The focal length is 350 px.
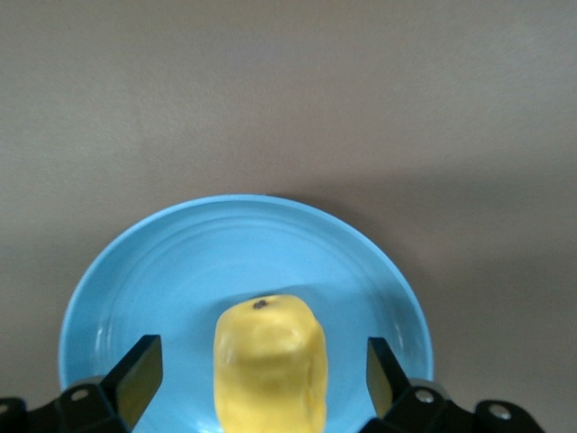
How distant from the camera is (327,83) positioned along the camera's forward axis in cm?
18.0

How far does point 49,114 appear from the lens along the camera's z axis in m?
0.18

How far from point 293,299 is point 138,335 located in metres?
0.10

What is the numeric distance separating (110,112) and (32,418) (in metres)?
0.14

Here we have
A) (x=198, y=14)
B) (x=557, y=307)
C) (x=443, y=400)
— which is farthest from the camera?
(x=557, y=307)

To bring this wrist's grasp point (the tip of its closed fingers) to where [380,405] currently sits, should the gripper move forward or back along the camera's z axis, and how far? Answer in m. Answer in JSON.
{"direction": "back", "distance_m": 0.039}

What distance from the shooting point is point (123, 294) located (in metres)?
0.19

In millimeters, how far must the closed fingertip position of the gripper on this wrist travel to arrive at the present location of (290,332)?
13

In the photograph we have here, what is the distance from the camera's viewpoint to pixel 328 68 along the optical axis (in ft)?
0.59

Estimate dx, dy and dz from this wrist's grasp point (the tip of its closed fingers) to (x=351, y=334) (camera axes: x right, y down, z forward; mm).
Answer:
(45, 6, 33)

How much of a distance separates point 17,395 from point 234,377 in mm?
159

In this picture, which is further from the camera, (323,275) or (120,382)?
(323,275)

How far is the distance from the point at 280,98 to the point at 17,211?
161 millimetres

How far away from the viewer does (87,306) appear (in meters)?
0.18

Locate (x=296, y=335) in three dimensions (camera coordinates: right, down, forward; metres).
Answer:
(0.002, 0.054, 0.162)

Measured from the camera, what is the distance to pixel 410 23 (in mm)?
175

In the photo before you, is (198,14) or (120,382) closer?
(120,382)

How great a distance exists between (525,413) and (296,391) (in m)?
0.09

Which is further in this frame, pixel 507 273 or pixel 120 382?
pixel 507 273

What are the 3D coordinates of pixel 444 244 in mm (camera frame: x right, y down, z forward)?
(85, 15, 193)

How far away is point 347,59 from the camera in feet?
0.58

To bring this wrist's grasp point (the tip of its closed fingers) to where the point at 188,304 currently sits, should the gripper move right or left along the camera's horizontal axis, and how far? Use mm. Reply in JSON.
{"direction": "left", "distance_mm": 47}

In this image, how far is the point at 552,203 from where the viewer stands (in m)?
0.19

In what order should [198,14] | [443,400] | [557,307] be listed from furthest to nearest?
1. [557,307]
2. [198,14]
3. [443,400]

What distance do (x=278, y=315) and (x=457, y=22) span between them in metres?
0.17

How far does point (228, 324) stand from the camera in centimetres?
16.8

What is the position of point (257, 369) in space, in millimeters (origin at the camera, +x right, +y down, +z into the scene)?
(-15, 68, 157)
